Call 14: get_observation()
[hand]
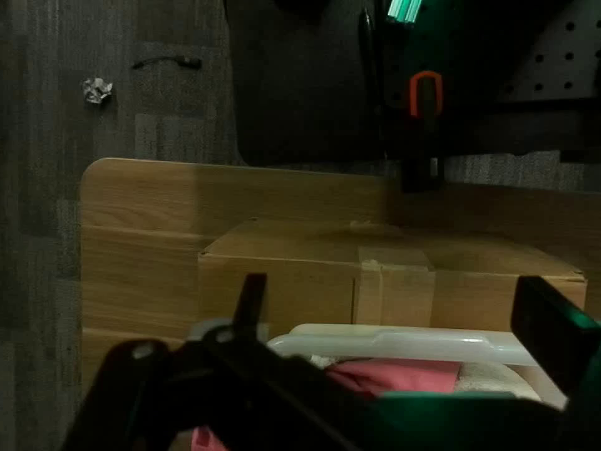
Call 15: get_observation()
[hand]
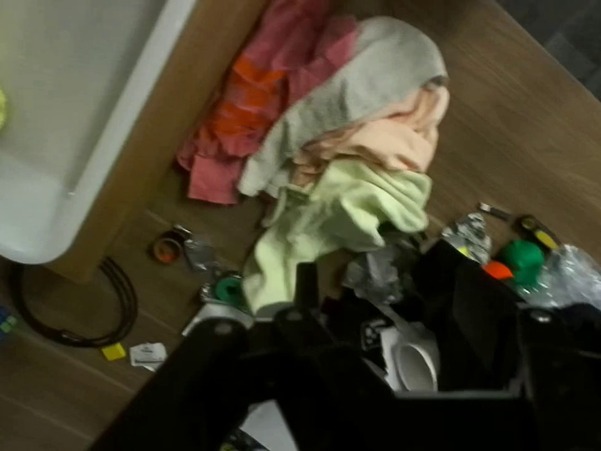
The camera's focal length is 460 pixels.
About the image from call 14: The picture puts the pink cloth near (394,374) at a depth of 0.342 metres.
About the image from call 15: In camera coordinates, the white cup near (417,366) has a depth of 0.704 metres.
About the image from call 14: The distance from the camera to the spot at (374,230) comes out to 0.627 metres.
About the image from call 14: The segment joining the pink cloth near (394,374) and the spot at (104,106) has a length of 1.491 metres.
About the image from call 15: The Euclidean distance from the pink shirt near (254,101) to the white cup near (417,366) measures 0.463 metres.
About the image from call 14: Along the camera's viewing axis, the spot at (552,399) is 0.368 metres out.
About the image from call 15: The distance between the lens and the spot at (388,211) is 0.589 metres.
